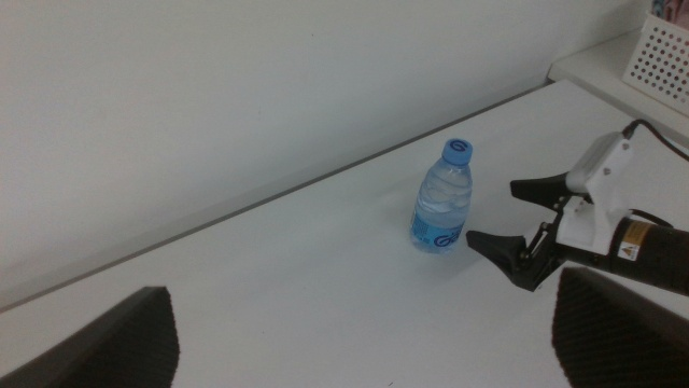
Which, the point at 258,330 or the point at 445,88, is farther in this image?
the point at 445,88

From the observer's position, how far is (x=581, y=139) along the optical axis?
0.806 m

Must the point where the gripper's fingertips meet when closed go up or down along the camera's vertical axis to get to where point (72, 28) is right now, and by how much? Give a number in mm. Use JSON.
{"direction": "up", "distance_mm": 185}

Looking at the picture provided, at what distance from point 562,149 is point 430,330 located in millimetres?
407

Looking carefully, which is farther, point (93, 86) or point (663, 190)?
point (663, 190)

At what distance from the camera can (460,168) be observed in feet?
1.807

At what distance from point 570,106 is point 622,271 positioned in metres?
0.505

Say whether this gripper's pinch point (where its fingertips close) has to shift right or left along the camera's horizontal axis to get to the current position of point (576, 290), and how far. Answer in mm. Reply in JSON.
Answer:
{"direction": "right", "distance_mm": 47}

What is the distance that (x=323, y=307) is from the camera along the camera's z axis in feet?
1.892

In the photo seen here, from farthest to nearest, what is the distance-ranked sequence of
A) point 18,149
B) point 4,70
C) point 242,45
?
point 242,45
point 18,149
point 4,70

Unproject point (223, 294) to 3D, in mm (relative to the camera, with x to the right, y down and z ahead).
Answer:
(-149, 116, 578)

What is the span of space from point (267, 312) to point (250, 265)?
72 mm

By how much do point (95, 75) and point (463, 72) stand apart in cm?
57.4

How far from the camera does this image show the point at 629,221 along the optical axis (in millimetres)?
444

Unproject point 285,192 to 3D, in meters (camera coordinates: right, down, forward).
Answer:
(-0.099, -0.007, 0.764)

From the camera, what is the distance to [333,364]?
1.734ft

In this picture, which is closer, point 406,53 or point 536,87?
point 406,53

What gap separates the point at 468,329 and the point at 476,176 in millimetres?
261

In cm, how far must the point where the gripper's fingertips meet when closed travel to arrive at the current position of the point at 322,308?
47.1

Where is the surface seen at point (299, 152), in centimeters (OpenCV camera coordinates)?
(-7.5, -6.7, 73.8)

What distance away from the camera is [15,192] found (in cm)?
52.3

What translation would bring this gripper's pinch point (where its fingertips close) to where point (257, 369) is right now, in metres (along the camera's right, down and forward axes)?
(-0.100, 0.154, 0.399)

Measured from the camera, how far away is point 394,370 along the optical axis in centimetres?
52.8

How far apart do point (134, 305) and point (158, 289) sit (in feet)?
0.039

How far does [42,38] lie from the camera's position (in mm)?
446

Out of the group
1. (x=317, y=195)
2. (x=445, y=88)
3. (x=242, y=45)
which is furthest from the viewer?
(x=445, y=88)

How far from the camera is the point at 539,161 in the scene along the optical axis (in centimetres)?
76.7
